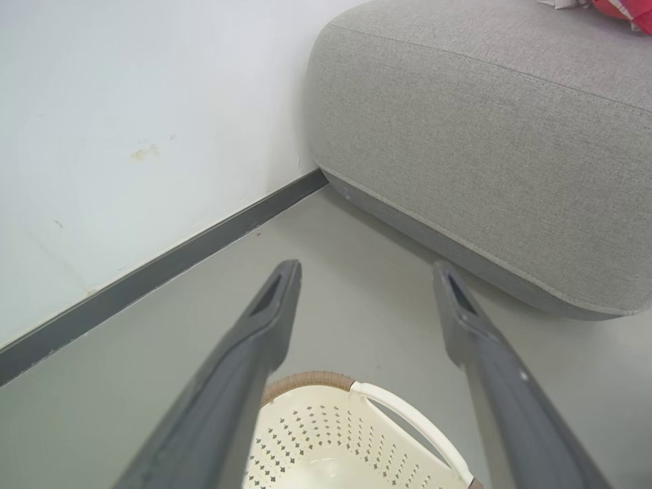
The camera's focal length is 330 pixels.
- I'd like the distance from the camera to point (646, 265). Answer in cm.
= 29.1
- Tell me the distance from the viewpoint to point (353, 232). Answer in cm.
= 64.9
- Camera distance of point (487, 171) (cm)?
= 36.2
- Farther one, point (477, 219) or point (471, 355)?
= point (477, 219)
